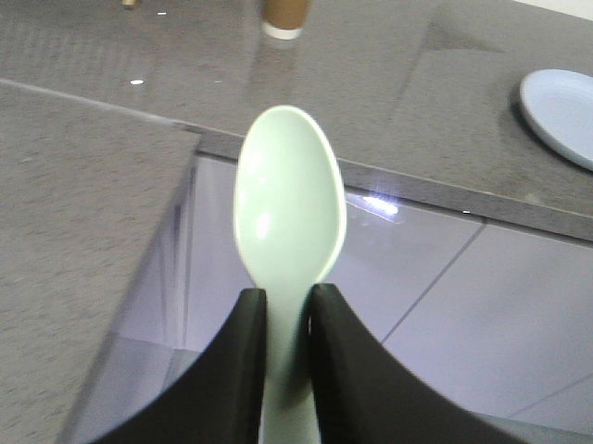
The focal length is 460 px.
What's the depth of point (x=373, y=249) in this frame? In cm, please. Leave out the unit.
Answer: 68.8
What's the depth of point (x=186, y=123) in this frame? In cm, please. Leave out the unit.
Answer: 54.8
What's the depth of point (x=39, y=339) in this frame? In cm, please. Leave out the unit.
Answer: 36.3
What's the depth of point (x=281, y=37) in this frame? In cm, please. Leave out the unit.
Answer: 69.9
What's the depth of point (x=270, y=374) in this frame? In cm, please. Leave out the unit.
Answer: 11.7
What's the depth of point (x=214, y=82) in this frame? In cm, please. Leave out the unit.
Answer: 60.7
